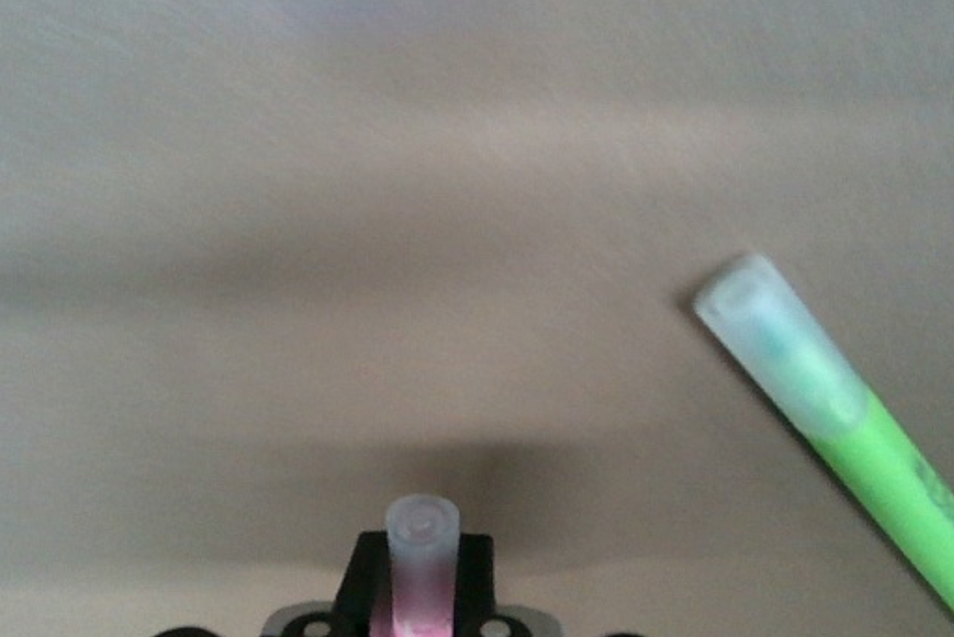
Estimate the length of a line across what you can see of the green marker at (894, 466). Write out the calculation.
Physical size: about 1.7 cm
Endpoints: (856, 500), (917, 447)
Apparent size = sqrt((917 - 856)^2 + (500 - 447)^2) = 81 px
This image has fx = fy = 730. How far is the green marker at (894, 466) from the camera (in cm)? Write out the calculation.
Distance = focal length * physical size / apparent size = 730 * 1.7 / 81 = 15.3 cm
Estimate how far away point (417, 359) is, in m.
0.15
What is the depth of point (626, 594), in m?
0.18
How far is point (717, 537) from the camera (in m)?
0.17
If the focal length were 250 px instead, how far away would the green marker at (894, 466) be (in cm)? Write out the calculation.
Distance = focal length * physical size / apparent size = 250 * 1.7 / 81 = 5.2 cm
